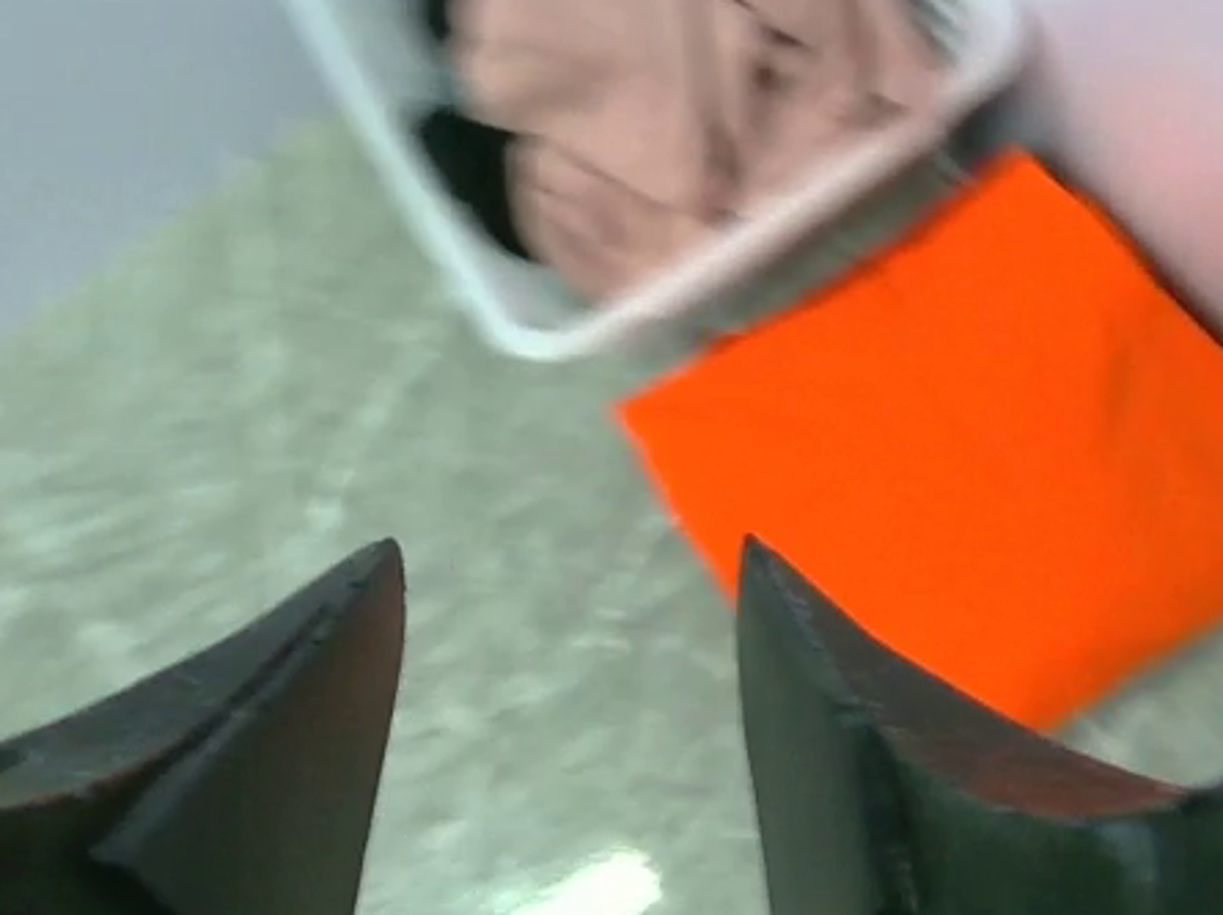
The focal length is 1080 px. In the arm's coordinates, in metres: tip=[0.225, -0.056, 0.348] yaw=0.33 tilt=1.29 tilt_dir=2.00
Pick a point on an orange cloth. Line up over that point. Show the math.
Orange cloth: at (988, 441)
Where the gripper would land: (872, 782)
Offset right in the picture: about 0.064 m
Offset up in the picture: about 0.127 m
Picture right, in the arm's axes = (cos(yaw), sin(yaw)) = (cos(0.33), sin(0.33)) = (0.946, 0.324)
Picture up, in the arm's axes = (-sin(yaw), cos(yaw)) = (-0.324, 0.946)
Move = offset right * picture right + offset up * picture up = 0.064 * (0.946, 0.324) + 0.127 * (-0.324, 0.946) = (0.019, 0.141) m
Goal = tip + move = (0.225, -0.056) + (0.019, 0.141) = (0.244, 0.085) m
Length of the move = sqrt(0.019^2 + 0.141^2) = 0.142 m
Lined up before moving (within 0.02 m)? 0.142 >= 0.02, so no
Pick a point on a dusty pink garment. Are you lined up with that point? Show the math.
Dusty pink garment: at (682, 17)
Where the gripper would land: (872, 782)
Offset right in the picture: about -0.040 m
Offset up in the picture: about 0.315 m
Picture right, in the arm's axes = (cos(yaw), sin(yaw)) = (cos(0.33), sin(0.33)) = (0.946, 0.324)
Picture up, in the arm's axes = (-sin(yaw), cos(yaw)) = (-0.324, 0.946)
Move = offset right * picture right + offset up * picture up = -0.040 * (0.946, 0.324) + 0.315 * (-0.324, 0.946) = (-0.140, 0.285) m
Goal = tip + move = (0.225, -0.056) + (-0.140, 0.285) = (0.085, 0.229) m
Length of the move = sqrt((-0.140)^2 + 0.285^2) = 0.318 m
Lined up (within 0.02 m)? 0.318 >= 0.02, so no
